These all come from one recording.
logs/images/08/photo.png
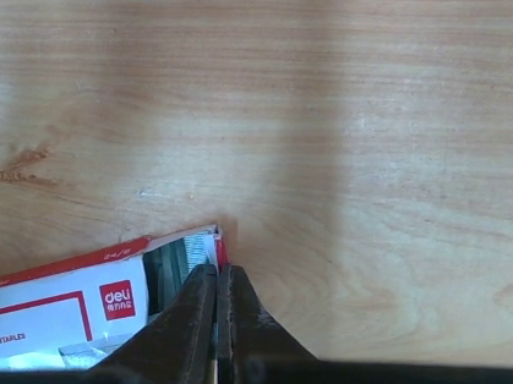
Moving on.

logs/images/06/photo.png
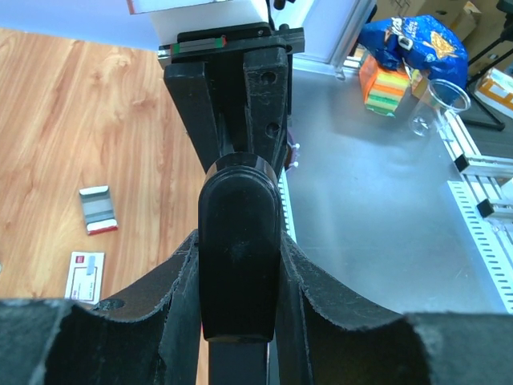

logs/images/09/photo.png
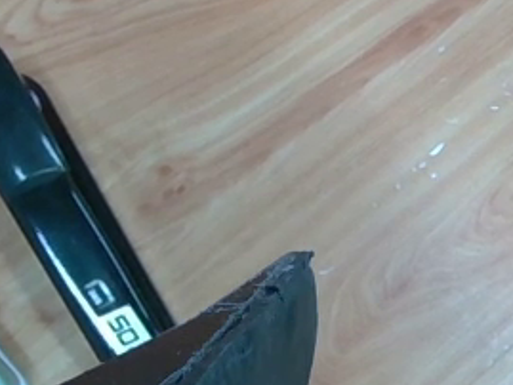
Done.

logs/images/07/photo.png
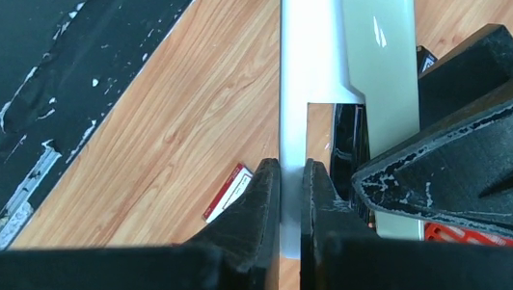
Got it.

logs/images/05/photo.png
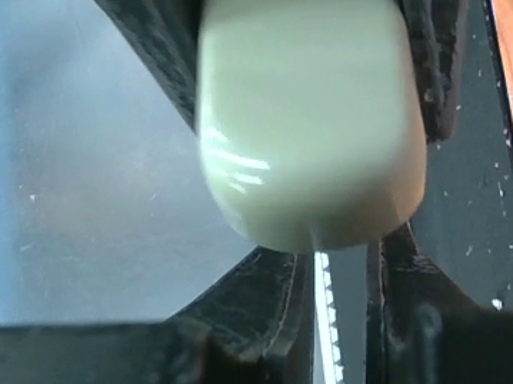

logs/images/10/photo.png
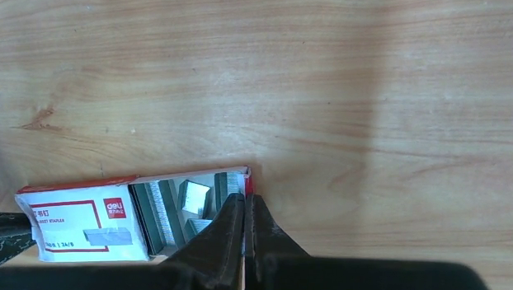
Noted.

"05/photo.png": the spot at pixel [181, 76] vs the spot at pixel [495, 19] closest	spot at pixel [181, 76]
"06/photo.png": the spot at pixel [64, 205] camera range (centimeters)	46.5
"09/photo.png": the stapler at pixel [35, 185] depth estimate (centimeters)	34.4
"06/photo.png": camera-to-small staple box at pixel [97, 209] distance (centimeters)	46.7
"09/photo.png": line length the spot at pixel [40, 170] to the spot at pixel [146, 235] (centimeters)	6.1
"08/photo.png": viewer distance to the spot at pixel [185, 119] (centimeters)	14.4
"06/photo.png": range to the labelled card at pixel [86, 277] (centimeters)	40.9
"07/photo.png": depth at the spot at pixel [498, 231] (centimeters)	11.5
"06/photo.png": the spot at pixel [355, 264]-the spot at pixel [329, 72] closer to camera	spot at pixel [355, 264]
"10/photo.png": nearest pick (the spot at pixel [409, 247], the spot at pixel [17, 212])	spot at pixel [409, 247]
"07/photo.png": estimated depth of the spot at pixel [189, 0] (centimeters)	34.1
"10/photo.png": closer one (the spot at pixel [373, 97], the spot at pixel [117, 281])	spot at pixel [117, 281]
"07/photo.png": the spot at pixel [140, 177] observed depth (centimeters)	39.0
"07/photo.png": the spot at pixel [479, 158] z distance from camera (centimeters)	11.1
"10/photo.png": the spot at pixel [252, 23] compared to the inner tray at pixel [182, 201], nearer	spot at pixel [252, 23]
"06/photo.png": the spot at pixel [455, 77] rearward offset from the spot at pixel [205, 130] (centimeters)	53.0
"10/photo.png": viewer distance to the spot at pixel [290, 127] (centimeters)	14.0
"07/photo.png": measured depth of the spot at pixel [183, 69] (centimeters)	36.5
